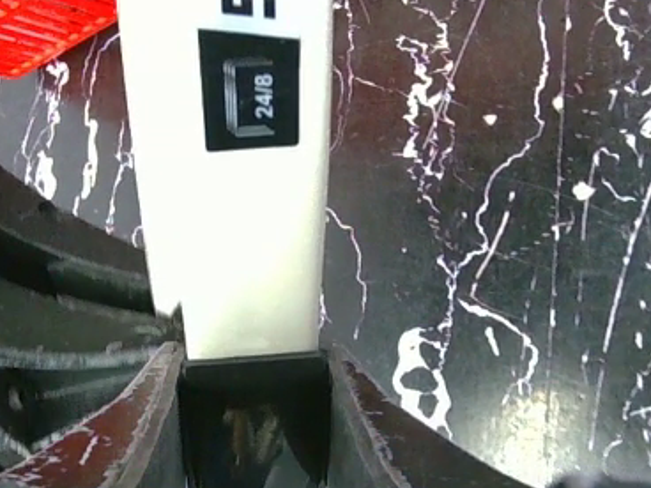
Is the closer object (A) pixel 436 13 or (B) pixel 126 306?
(B) pixel 126 306

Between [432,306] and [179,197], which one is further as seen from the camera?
[432,306]

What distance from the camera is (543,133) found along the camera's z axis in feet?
0.90

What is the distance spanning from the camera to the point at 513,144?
0.922ft

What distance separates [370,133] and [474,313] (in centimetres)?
9.6

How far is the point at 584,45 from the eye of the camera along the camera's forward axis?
271 mm

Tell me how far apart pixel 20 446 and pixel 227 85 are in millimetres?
119

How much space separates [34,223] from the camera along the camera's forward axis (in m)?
0.17

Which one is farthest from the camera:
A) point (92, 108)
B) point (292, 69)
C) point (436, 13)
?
point (92, 108)

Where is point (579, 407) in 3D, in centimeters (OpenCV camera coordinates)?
(9.0, 5.9, 25.2)

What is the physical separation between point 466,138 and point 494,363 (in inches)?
3.63

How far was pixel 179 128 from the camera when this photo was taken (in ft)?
0.33

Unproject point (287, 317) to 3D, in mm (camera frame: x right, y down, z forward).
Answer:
(-7, 13, 123)

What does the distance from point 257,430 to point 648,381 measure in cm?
16.8

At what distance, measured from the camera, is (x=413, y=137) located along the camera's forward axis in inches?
12.14

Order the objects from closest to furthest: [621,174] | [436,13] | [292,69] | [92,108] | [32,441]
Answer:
1. [292,69]
2. [32,441]
3. [621,174]
4. [436,13]
5. [92,108]

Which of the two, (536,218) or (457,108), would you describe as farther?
(457,108)

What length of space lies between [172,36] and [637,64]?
0.702 ft

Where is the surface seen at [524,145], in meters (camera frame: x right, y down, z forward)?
(0.077, -0.038, 0.279)

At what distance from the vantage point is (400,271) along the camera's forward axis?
0.989 feet

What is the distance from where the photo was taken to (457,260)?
0.941 feet

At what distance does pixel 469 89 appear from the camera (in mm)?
296

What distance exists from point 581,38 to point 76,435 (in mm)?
245
